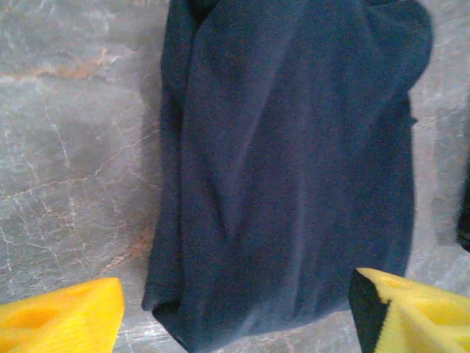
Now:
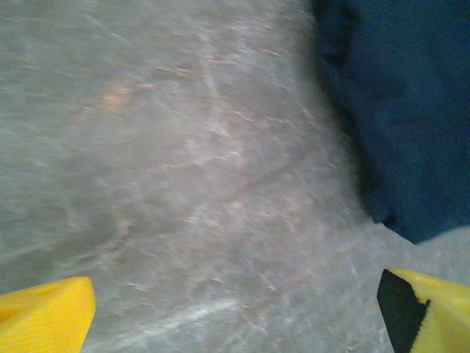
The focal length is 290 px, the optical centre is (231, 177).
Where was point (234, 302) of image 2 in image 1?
out of view
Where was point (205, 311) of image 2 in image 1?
out of view
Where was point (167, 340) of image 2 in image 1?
out of view
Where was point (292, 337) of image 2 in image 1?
out of view
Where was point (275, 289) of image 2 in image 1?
out of view
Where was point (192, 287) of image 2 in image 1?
out of view
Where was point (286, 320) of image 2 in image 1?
out of view
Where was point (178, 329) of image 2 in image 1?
out of view
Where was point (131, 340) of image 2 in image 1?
out of view
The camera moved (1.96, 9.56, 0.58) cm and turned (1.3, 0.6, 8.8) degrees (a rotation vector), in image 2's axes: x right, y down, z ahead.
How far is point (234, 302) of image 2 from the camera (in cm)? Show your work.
In image 1: out of view, so can't triangulate
Depth: about 19.9 cm
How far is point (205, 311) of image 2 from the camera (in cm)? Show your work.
In image 1: out of view, so can't triangulate
Depth: about 18.9 cm
